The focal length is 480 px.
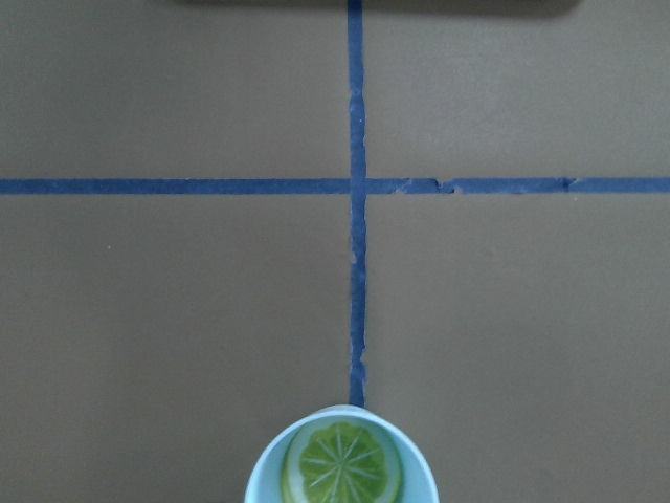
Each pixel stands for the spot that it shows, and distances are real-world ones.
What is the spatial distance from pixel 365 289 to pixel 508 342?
88 millimetres

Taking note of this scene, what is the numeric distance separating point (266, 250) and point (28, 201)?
150 millimetres

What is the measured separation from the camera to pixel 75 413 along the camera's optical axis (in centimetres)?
27.9

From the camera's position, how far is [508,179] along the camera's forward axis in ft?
0.97

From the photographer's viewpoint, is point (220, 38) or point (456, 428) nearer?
point (456, 428)

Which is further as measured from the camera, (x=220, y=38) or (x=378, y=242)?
(x=220, y=38)

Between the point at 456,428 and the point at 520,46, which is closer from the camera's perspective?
the point at 456,428

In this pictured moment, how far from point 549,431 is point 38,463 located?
0.957ft

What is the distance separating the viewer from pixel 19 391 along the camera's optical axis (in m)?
0.28

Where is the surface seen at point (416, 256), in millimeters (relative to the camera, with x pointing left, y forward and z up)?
(-48, 290, -4)

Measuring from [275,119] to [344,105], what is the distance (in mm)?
44

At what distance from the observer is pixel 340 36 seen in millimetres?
311

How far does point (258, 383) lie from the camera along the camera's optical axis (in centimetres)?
28.0

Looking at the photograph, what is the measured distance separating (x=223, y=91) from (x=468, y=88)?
154 mm

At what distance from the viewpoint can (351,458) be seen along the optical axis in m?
0.26

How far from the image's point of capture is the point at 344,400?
27.8 centimetres

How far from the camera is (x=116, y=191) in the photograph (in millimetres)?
296

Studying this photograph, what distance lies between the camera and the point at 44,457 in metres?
0.28

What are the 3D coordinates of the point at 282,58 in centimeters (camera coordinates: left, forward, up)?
(3.5, 30.9, 12.2)

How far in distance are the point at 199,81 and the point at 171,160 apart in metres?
0.06

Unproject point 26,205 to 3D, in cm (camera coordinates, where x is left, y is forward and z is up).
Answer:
(19.0, 29.7, 2.7)
